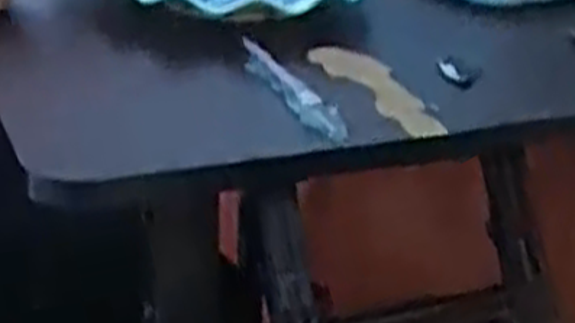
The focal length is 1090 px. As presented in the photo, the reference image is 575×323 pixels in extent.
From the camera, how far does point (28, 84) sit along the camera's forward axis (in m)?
0.694

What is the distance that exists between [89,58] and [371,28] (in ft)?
0.607

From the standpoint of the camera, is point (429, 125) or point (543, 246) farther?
point (543, 246)

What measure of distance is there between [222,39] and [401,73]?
121mm

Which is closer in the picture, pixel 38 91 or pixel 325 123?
pixel 325 123

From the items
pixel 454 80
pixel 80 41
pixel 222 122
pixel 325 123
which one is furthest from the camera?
pixel 222 122

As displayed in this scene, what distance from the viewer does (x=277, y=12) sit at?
695 millimetres

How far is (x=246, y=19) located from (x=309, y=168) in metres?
0.193

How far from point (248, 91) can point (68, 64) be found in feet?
0.384

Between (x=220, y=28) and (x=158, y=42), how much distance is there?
42 millimetres

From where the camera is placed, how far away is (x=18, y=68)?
67.9cm

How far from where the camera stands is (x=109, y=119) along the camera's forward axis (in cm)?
74.2

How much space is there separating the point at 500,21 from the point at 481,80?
0.116 metres

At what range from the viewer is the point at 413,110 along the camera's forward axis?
22.29 inches

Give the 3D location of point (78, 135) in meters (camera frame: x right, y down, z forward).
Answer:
(-0.145, -0.018, 0.752)

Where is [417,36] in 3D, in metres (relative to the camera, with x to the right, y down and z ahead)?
(0.082, -0.078, 0.684)

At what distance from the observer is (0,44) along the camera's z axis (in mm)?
679

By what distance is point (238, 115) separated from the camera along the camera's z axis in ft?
2.430

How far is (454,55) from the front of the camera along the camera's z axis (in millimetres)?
663

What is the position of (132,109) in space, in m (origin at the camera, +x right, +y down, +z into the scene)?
(-0.105, -0.035, 0.733)

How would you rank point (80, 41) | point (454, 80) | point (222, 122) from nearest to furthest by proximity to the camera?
1. point (454, 80)
2. point (80, 41)
3. point (222, 122)

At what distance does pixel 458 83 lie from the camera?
61.8 cm

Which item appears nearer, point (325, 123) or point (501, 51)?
point (325, 123)
